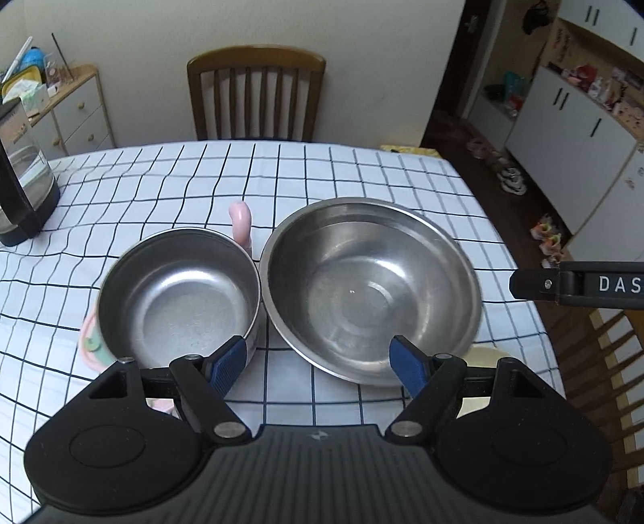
Pixel [509, 53] or pixel [116, 48], which one's closer? Tell me briefly.
Measured from the camera, the closer of pixel [116, 48] and pixel [509, 53] is pixel [116, 48].
Determine whether pixel [314, 234] is positioned farther from the camera than pixel [364, 410]. (yes/no)
yes
Would pixel [341, 504] be farther from the viewpoint than pixel [129, 221]? (yes/no)
no
Let me know the depth of pixel [504, 346]. In cm, please. Tell me briefly.
Pixel [504, 346] appears at a camera distance of 27.4 cm.
Estimate the real-world distance between pixel [364, 410] and pixel [314, 234]. In cm, please. Tell me briefly.
Between pixel [364, 410] and pixel [314, 234], the distance is 16.4 cm.
